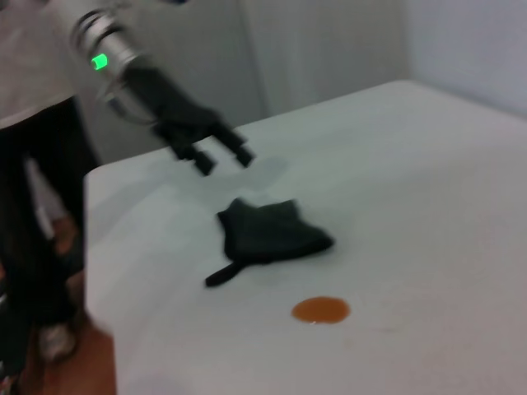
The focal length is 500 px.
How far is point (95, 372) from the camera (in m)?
1.434
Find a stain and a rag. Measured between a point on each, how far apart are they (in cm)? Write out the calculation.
Stain: pixel (320, 309), depth ≈ 43.1 cm
Rag: pixel (272, 230), depth ≈ 52.5 cm
Offset across the image ≈ 7.3 cm
Depth offset = 52.5 - 43.1 = 9.4 cm
Total distance = √(offset across the image² + depth offset²) = √(7.3² + 9.4²) = 11.9 cm
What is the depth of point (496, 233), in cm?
48.5
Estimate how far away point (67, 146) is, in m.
1.515
